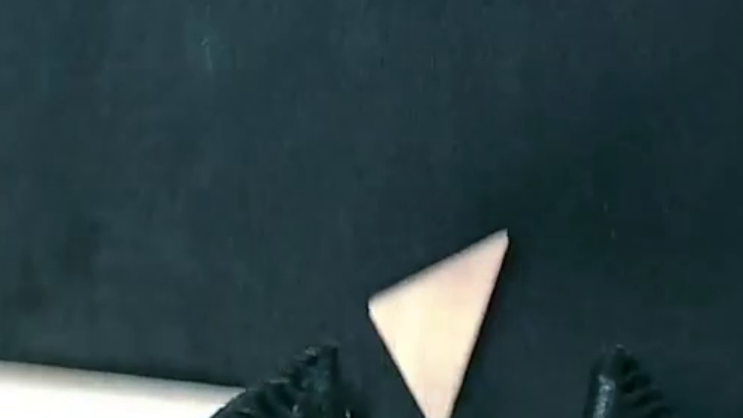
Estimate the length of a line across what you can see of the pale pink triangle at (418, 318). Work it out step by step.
True size ~ 2.7 cm
Opposite edges: (368, 301), (476, 338)
Size in pixels = sqrt((476 - 368)**2 + (338 - 301)**2) = 114 px
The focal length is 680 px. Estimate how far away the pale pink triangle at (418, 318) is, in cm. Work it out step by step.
Distance = focal length * true size / size in pixels = 680 * 2.7 / 114 = 16.1 cm
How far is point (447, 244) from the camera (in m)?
0.157
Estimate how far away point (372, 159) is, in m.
0.155
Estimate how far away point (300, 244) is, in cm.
16.1
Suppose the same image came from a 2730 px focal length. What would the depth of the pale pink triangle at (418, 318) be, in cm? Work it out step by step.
Distance = focal length * true size / size in pixels = 2730 * 2.7 / 114 = 64.7 cm
